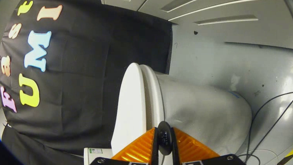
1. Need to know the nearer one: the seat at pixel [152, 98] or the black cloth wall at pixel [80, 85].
the seat
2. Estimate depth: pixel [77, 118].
about 96.1 centimeters
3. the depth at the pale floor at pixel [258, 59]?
about 36.8 centimeters
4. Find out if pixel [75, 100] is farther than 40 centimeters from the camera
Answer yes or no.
yes
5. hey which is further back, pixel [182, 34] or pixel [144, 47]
pixel [144, 47]
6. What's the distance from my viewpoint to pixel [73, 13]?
about 86.1 centimeters
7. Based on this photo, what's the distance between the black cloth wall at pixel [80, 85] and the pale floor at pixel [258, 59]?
about 118.0 centimeters
